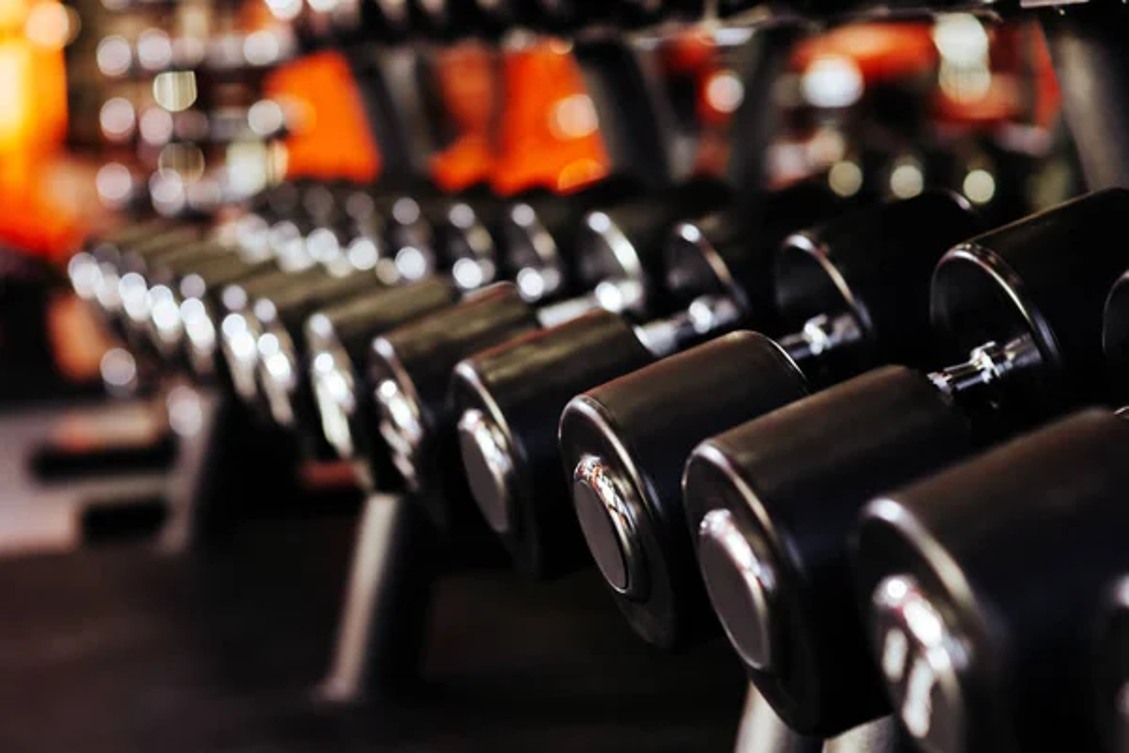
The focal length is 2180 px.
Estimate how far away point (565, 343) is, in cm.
126.4
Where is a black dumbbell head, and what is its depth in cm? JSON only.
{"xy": [804, 533], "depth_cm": 97.7}
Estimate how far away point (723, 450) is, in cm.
100.3
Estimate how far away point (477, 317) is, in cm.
143.6
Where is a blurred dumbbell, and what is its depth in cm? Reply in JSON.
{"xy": [742, 384], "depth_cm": 111.1}
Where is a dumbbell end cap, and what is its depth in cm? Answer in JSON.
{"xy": [608, 526], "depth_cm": 111.6}
